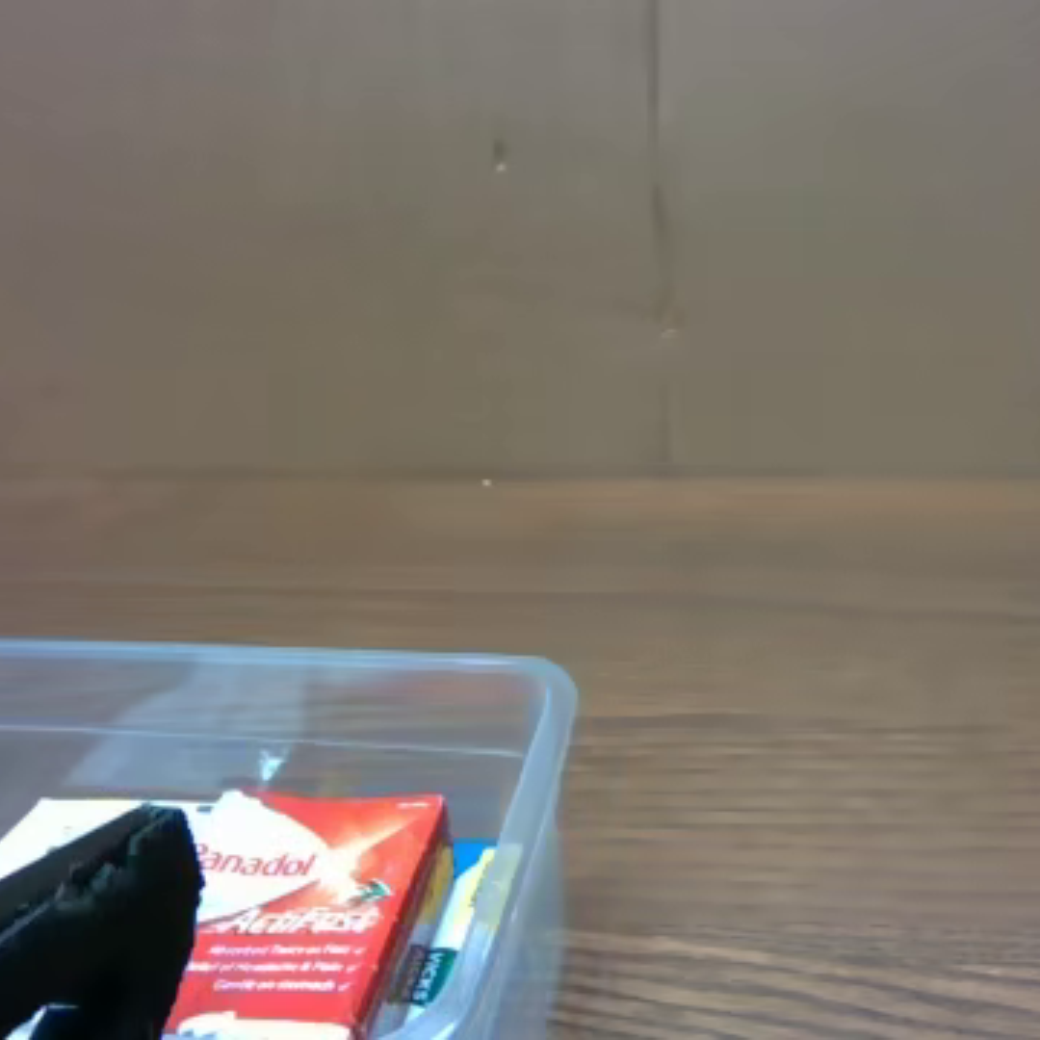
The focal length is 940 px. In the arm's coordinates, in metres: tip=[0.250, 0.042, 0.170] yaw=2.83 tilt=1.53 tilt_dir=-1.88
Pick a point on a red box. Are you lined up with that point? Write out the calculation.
Red box: pixel (307, 885)
Spot straight below the gripper: below the image
Offset right in the image ≈ -0.094 m
Offset up in the image ≈ 0.106 m
Image right, in the arm's axes = (cos(yaw), sin(yaw)) = (cos(2.83), sin(2.83)) = (-0.952, 0.307)
Image up, in the arm's axes = (-sin(yaw), cos(yaw)) = (-0.307, -0.952)
Move = offset right · image right + offset up · image up = -0.094 · (-0.952, 0.307) + 0.106 · (-0.307, -0.952) = (0.057, -0.130) m
Goal = tip + move = (0.250, 0.042) + (0.057, -0.130) = (0.307, -0.088) m
Distance to move = √(0.057² + (-0.130)²) = 0.142 m
Lined up (within 0.02 m)? 0.142 ≥ 0.02, so no
